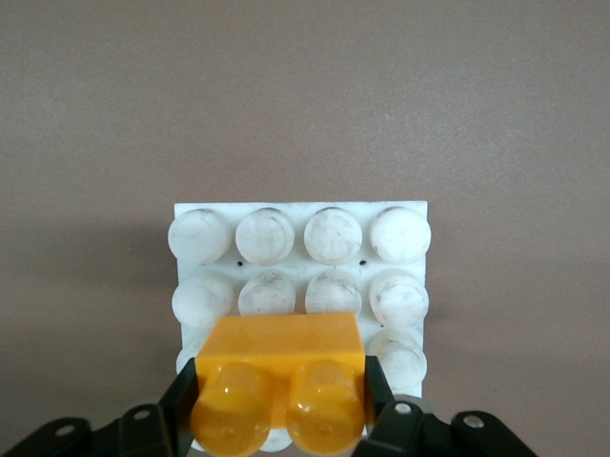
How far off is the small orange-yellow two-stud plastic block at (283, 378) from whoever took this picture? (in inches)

5.2

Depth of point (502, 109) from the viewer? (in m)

0.174

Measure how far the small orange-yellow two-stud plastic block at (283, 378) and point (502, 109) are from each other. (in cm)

15.6

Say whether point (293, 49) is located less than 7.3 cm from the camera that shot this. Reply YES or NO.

NO

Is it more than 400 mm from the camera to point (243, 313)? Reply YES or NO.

NO

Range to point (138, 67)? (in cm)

17.6

